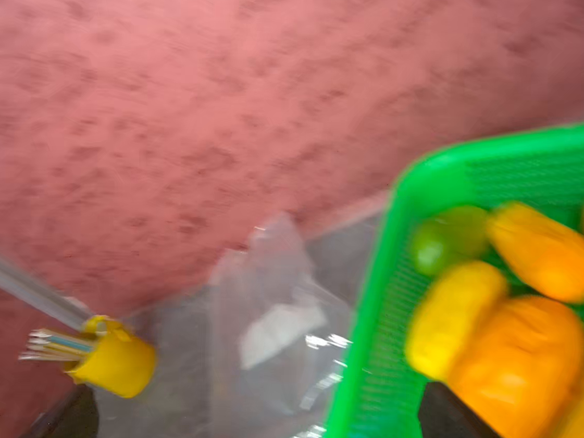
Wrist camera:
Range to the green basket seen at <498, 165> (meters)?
about 0.361 meters

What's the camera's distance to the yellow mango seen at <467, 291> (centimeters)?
about 32.1 centimeters

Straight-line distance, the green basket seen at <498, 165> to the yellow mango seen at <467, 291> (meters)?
about 0.132 meters

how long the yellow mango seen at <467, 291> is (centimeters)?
about 11.4 centimeters

